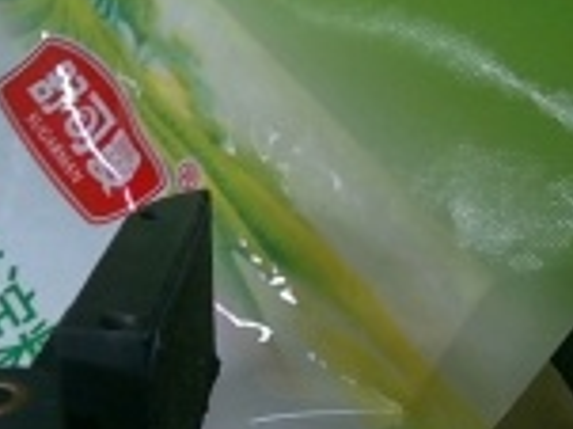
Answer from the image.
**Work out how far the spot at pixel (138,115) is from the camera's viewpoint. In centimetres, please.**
Approximately 13.8 cm

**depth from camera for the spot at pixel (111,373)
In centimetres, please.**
Approximately 7.1 cm

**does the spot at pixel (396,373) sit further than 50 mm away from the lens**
Yes

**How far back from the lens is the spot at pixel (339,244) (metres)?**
Approximately 0.104 m

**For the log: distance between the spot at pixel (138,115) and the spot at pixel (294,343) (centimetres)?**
Approximately 5.1 cm

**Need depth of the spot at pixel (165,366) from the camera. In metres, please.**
Approximately 0.074 m

